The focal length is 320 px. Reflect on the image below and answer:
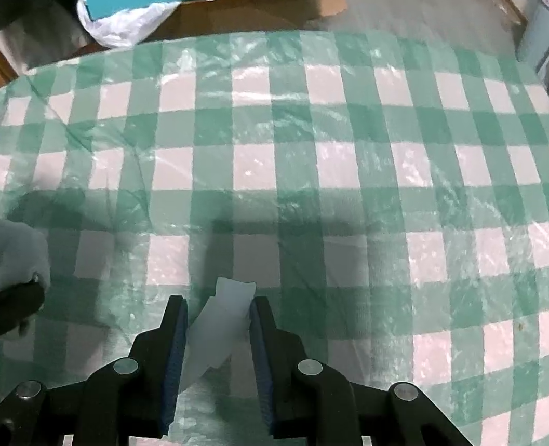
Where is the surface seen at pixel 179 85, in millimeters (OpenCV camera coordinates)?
(-74, -113, 236)

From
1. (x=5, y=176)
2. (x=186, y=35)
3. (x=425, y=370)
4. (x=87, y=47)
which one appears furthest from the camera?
(x=87, y=47)

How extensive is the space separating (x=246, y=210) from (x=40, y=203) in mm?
165

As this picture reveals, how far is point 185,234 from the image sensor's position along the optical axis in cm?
20.8

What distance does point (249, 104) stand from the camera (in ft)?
0.769

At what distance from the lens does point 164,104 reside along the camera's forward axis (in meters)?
0.233

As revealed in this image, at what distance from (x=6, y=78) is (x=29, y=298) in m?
0.861

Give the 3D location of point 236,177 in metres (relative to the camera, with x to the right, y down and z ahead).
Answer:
(-0.026, -0.031, 0.220)

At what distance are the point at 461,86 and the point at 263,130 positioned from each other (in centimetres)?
18.9

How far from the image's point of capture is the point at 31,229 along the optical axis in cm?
12.5

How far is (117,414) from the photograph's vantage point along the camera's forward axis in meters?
0.055

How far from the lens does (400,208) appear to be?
215 mm

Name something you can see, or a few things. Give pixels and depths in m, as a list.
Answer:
- table (336, 140): 0.228 m

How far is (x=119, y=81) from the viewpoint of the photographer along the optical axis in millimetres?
236

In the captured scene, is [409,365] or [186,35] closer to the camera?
[409,365]

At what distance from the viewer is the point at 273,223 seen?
212 millimetres

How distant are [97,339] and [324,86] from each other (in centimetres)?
25.0

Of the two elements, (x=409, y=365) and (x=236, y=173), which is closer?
(x=409, y=365)
